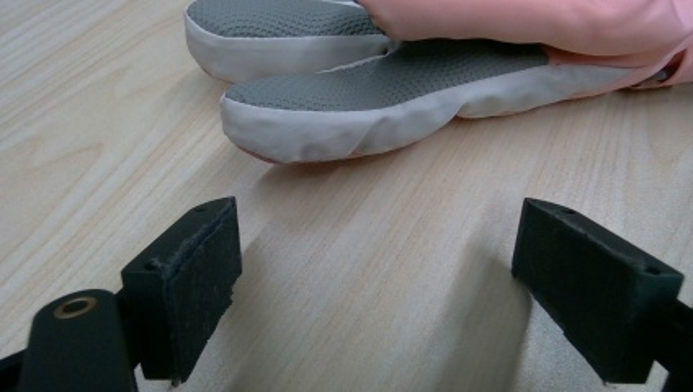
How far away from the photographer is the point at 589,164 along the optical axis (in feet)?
0.39

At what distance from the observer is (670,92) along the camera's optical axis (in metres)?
0.13

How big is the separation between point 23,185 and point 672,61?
8.57 inches

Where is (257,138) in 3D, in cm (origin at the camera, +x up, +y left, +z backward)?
(1.6, 2.4, -9.5)

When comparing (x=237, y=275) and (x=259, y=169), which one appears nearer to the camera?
(x=237, y=275)

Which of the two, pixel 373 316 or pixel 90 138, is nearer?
pixel 373 316

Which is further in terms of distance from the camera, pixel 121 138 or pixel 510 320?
pixel 121 138

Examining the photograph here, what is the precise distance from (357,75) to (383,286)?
62mm

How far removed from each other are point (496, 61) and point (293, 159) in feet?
0.23

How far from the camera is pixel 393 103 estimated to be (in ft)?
0.33

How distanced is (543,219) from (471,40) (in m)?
0.06

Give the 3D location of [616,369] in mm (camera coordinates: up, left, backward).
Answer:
(-30, -47, -61)

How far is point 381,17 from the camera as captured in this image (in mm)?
93

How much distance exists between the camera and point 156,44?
145 mm

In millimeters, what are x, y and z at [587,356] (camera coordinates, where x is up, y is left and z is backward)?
(-31, -46, -67)

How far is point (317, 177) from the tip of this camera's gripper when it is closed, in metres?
0.02

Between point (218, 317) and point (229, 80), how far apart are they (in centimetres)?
8.2

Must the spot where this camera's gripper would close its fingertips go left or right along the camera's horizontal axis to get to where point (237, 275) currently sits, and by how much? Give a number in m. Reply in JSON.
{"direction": "left", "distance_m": 0.039}

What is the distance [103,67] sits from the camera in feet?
0.46

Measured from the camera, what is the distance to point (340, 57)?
112mm

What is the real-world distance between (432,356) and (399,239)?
0.03 m

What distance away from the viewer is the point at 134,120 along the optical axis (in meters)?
0.13

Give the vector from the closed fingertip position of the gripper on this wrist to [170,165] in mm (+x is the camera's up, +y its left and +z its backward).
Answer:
(18, 69, -5)

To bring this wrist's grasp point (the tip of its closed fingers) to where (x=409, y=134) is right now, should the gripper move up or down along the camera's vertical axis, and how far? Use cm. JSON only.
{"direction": "up", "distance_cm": 2.6}

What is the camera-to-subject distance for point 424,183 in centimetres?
11.6
